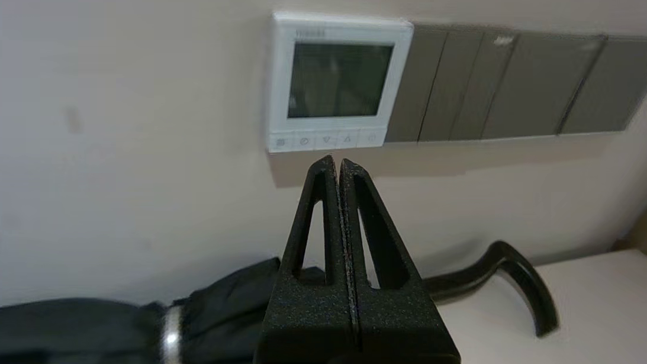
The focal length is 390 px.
how far behind the spot at <2, 110>, depth-wise, is the spot at <25, 218> in inches? Reply in plain English.

The depth of the spot at <25, 218> minus the depth of the spot at <2, 110> comes out to 1.6 in.

Depth check: which is nearer the camera, the spot at <74, 287> or the spot at <98, 113>? Reply in plain English.

Between the spot at <98, 113> and the spot at <74, 287>, the nearer to the camera turns out to be the spot at <98, 113>.

Compute the norm of the vector from the spot at <284, 15> to the spot at <25, 218>. Use inches. Reply in plain English.

The segment joining the spot at <284, 15> and the spot at <25, 218> has a length of 8.5 in.

checking depth order, the spot at <284, 15> or the spot at <250, 222> nearer the camera? Reply in plain English.

Of the spot at <284, 15> and the spot at <250, 222>, the lower depth value goes to the spot at <284, 15>.

Give me the depth of the spot at <419, 229>. Use inches. Reply in plain English.

The spot at <419, 229> is at a depth of 15.3 in.

The spot at <2, 110> and the spot at <74, 287>: distance in inches? Reply in plain English.

The estimated distance from the spot at <74, 287> to the spot at <2, 110> is 6.0 in.

